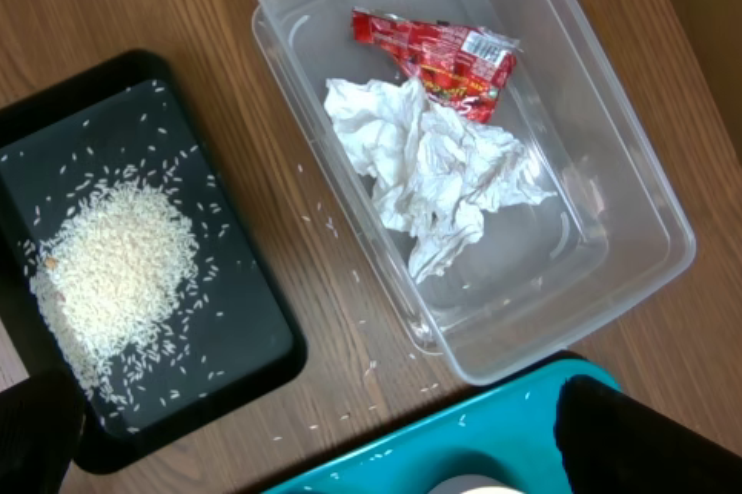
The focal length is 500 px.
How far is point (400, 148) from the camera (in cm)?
37.9
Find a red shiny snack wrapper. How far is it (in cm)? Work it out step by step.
Location: (461, 59)
Edge pixels: (351, 23), (504, 84)
Apparent size = √((504 − 351)² + (84 − 23)²) = 165 px
Real size ≈ 12.9 cm
Distance from the camera = focal length × real size / apparent size = 500 × 12.9 / 165 = 39.1 cm
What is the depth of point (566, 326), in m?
0.334
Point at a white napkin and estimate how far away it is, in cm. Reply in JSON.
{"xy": [447, 163], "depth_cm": 38.3}
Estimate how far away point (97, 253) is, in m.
0.392
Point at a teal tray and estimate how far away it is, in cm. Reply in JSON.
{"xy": [489, 438], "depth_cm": 41.7}
